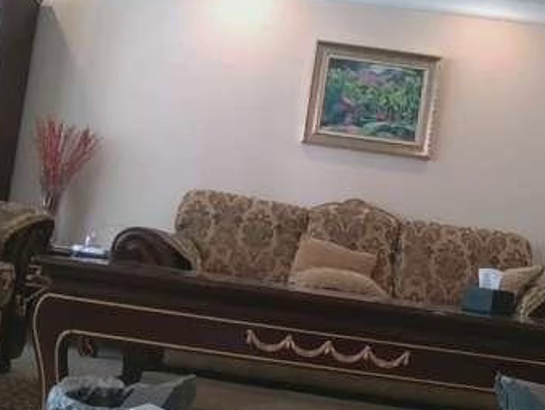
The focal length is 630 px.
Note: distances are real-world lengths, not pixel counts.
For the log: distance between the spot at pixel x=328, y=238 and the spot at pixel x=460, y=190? 93 centimetres
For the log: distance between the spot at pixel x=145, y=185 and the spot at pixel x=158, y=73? 73 centimetres
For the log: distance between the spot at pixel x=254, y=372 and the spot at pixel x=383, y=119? 189 centimetres
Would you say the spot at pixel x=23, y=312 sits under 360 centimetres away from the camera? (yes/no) yes
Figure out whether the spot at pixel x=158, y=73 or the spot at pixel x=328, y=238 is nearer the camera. the spot at pixel x=328, y=238
